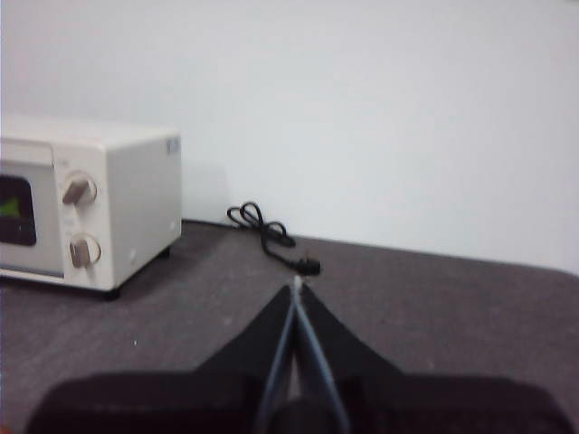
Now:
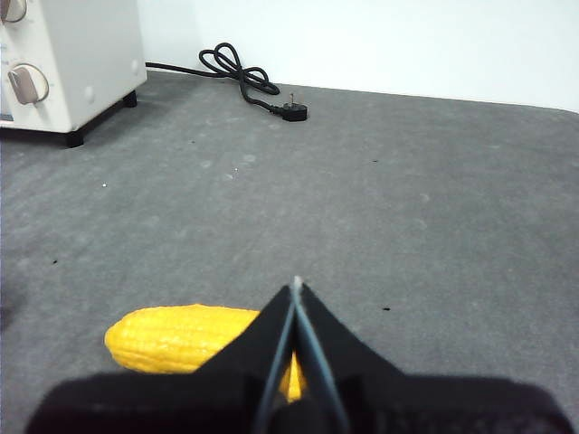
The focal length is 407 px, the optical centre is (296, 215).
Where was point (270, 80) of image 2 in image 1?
[288, 233]
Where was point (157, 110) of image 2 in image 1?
[187, 263]
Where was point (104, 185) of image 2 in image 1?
[135, 343]
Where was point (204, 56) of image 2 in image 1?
[232, 212]
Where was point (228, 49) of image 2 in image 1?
[253, 207]
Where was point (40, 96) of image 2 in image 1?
[91, 260]
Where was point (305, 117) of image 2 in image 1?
[318, 272]
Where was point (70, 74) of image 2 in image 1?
[120, 242]
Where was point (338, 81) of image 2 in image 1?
[348, 236]
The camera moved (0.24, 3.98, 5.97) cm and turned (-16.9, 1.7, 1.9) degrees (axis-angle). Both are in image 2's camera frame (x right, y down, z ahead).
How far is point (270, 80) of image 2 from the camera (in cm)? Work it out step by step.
Match in image 1: (288, 233)
Lens distortion: small
With the camera's turn undone = (288, 233) rotated by (16.9, -1.7, -1.9) degrees = (274, 111)
Shift in y = 111 − 80 = 31 px
Pixels from centre = 111 − 215 = -104 px
Depth = (focal length × move down − pixels from centre × move ahead) ÷ shift = (407 × 3.98 − (-104) × 5.97) ÷ 31 = (1619.86 − (-620.88)) ÷ 31 = 2240.74 ÷ 31 = 72.3 cm
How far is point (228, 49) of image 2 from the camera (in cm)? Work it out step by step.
Match in image 1: (253, 207)
Lens distortion: small
With the camera's turn undone = (253, 207) rotated by (16.9, -1.7, -1.9) degrees = (236, 84)
Shift in y = 84 − 49 = 35 px
Pixels from centre = 84 − 215 = -131 px
Depth = (focal length × move down − pixels from centre × move ahead) ÷ shift = (407 × 3.98 − (-131) × 5.97) ÷ 35 = (1619.86 − (-782.07)) ÷ 35 = 2401.93 ÷ 35 = 68.6 cm
